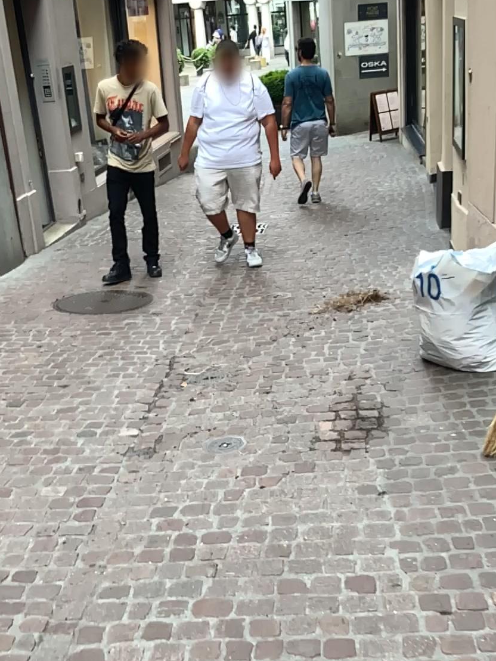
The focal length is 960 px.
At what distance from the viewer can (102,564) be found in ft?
10.4

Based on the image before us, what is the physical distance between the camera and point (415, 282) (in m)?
4.67

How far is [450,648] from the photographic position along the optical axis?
8.26 ft

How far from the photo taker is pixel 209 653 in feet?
8.55

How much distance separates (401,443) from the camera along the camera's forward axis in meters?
3.93

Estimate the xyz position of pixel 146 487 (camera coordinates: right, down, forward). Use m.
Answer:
(-0.40, 0.62, 3.73)

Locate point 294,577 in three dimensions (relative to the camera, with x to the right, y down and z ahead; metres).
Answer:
(0.15, 0.78, 2.96)

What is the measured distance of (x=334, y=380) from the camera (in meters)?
4.74

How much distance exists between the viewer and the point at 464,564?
2.94 meters

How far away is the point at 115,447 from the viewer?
164 inches

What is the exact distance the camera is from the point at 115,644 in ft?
8.82
